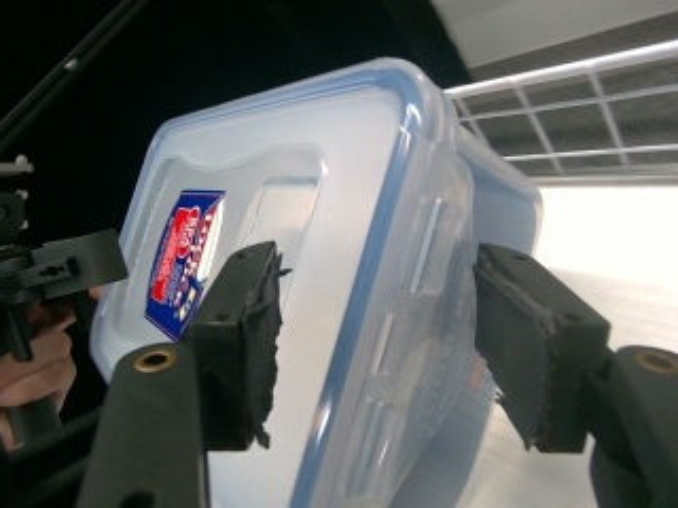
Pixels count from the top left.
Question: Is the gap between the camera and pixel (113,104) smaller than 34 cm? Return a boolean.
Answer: False

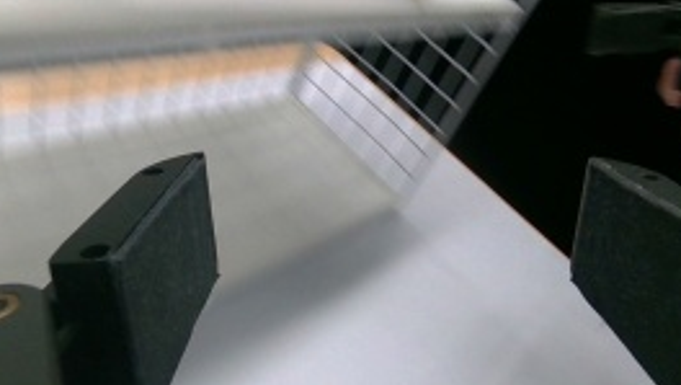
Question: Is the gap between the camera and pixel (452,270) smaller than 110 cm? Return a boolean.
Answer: True

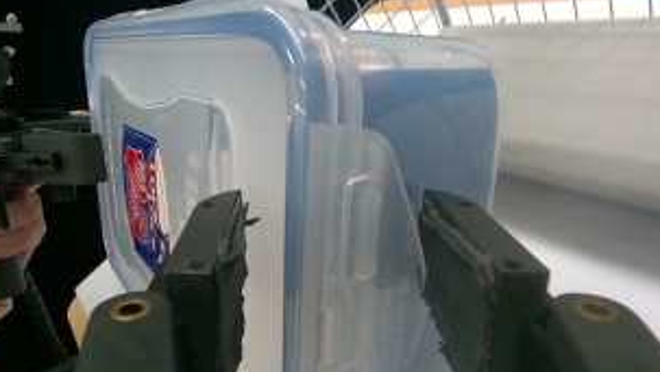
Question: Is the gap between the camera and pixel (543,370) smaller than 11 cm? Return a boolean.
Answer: True

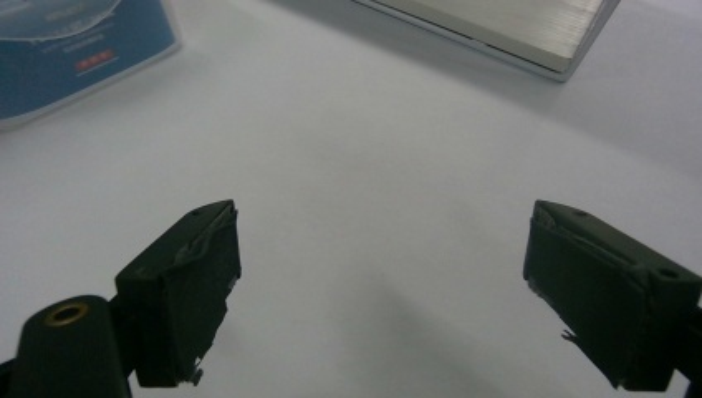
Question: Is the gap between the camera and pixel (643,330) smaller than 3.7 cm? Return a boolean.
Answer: False

